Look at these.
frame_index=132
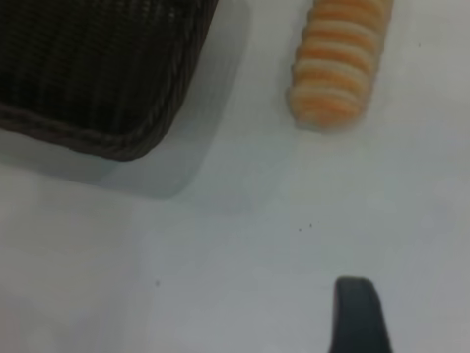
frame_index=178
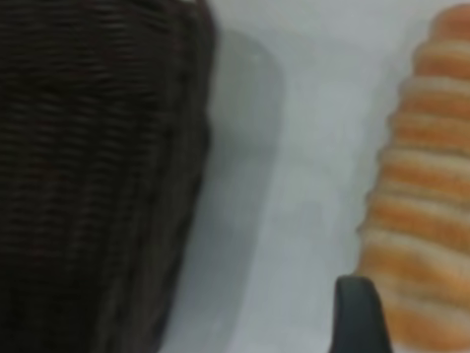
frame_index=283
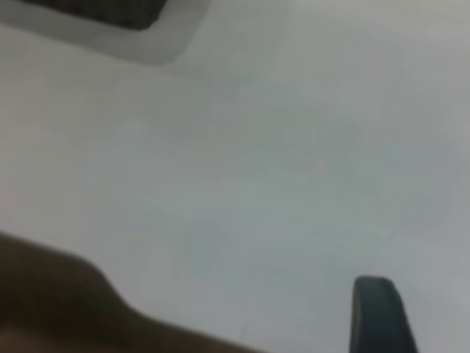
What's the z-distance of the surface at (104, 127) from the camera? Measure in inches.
approx. 17.8 inches

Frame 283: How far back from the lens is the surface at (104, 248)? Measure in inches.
approx. 16.5 inches

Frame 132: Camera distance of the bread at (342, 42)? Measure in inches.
approx. 17.6 inches

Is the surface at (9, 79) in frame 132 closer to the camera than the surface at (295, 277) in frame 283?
nope

